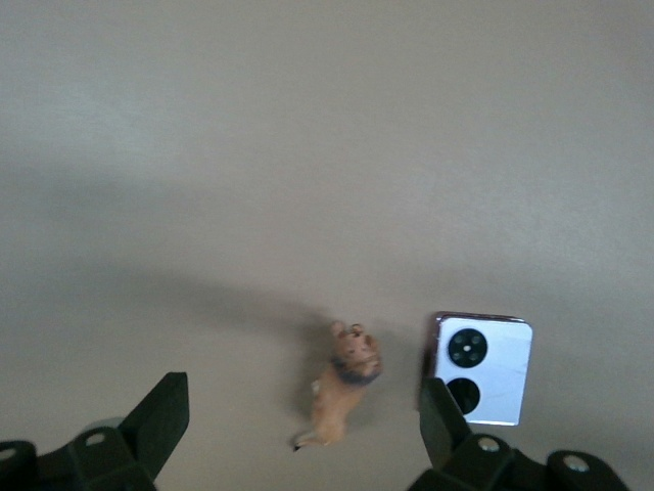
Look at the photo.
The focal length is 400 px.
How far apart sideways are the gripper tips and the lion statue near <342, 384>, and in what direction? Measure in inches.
0.7 inches right
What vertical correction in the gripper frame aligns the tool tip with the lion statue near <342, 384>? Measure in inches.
1.3 inches down
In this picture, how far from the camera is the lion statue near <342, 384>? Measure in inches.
~10.1 inches
